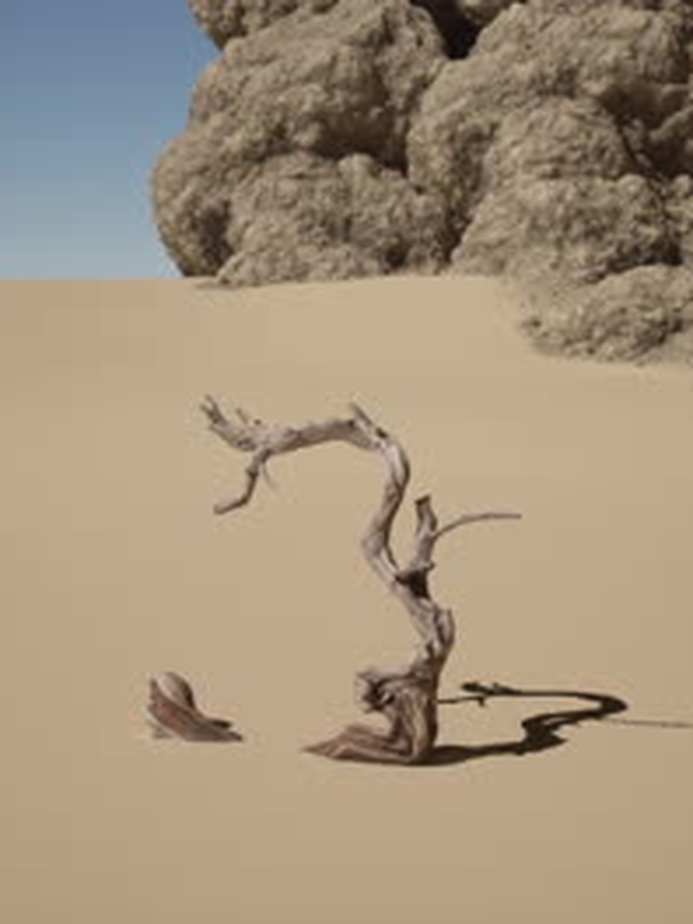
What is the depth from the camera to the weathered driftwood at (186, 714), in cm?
392.0
